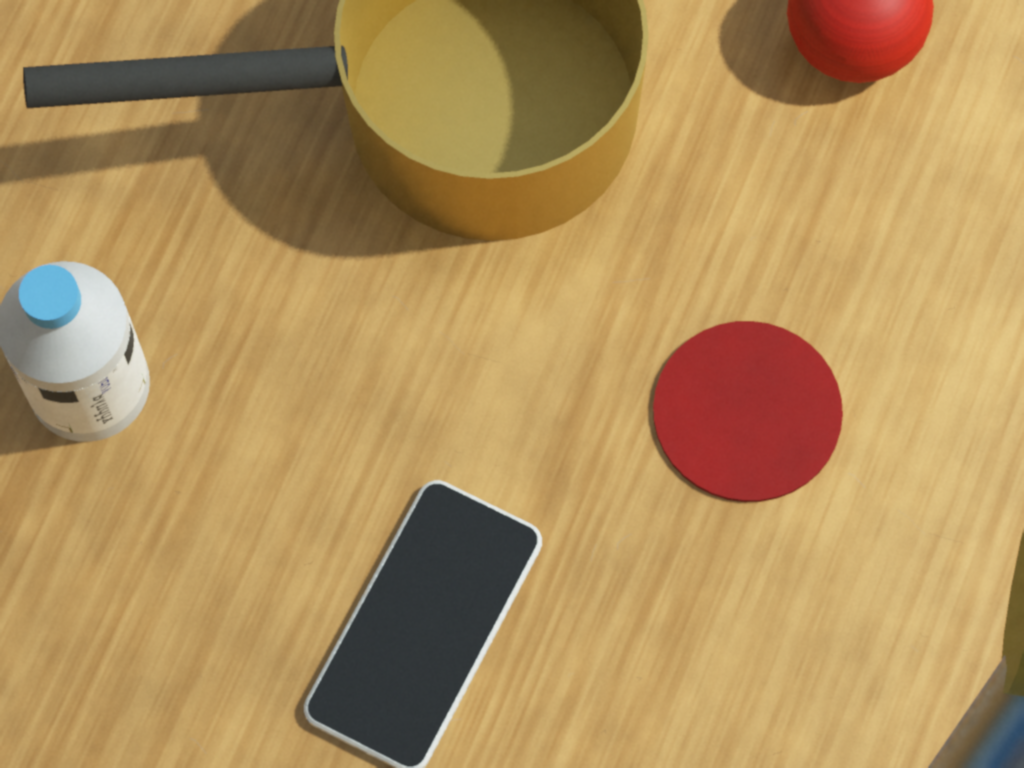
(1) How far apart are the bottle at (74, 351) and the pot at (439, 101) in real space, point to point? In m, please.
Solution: 0.28 m.
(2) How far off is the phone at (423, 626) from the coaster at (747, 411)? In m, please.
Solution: 0.21 m.
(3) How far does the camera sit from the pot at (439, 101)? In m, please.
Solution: 1.65 m.
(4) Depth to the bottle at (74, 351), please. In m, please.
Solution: 1.49 m.
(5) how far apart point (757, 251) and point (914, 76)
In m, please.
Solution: 0.14 m.
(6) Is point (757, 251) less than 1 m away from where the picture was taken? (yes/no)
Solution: No.
